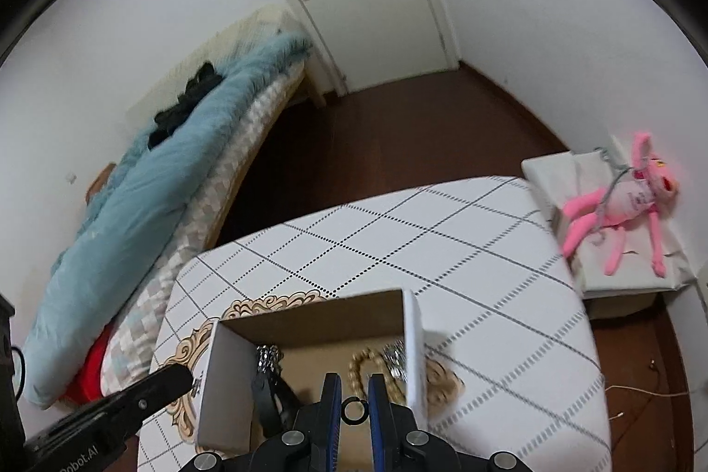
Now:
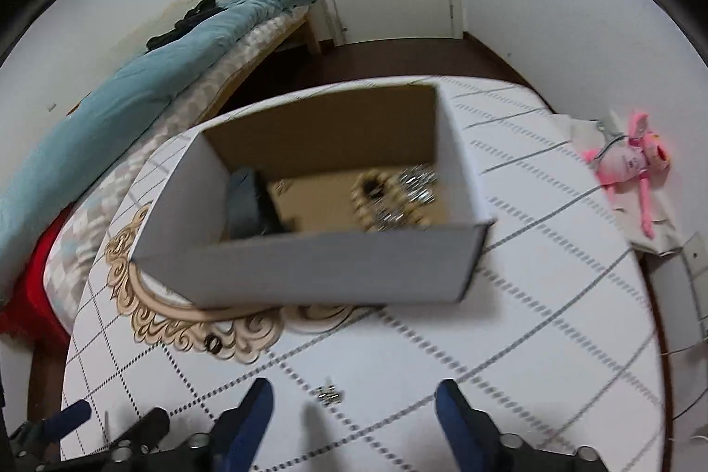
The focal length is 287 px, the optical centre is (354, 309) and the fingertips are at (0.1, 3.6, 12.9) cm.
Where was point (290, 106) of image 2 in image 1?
[291, 310]
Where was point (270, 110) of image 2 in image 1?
[276, 312]
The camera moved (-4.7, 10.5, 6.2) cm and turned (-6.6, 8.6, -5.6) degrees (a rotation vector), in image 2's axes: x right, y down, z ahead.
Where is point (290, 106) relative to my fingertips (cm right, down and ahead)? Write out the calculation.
Same point in image 1: (291, 310)
Lens distortion: too large to triangulate
Depth by eye ≈ 15.4 cm
Right of the camera ≈ -4.3 cm
Down from the camera ≈ -13.6 cm
From the fingertips = (right, down, depth) - fingertips = (-4.3, -13.6, 15.4) - (0.1, 3.6, 12.9) = (-4.4, -17.2, 2.5) cm
If I closed now, would that point be between the fingertips? no
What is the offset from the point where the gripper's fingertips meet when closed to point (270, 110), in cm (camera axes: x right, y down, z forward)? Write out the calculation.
Same point in image 1: (276, 312)
Lens distortion: too large to triangulate
Depth by eye ≈ 15.5 cm
Right of the camera ≈ -5.7 cm
Down from the camera ≈ -13.6 cm
From the fingertips = (right, down, depth) - fingertips = (-5.7, -13.6, 15.5) - (0.1, 3.6, 12.9) = (-5.8, -17.2, 2.6) cm
If I closed now, would that point be between the fingertips? no
